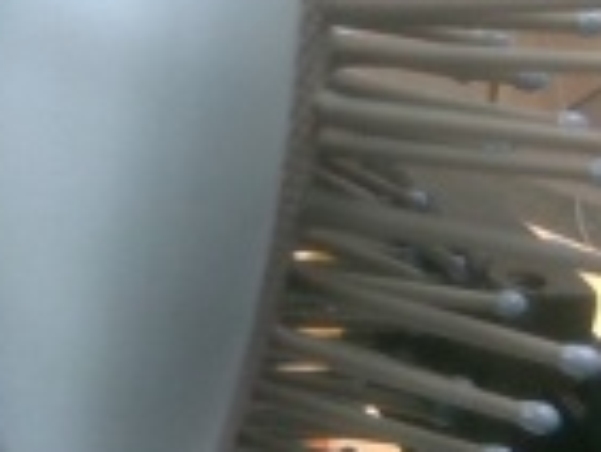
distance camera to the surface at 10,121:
65 mm.
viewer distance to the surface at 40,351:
66 mm.
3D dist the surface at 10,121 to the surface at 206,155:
16 mm.
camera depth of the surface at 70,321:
64 mm.
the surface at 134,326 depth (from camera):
64 mm.
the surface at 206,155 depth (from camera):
61 mm.
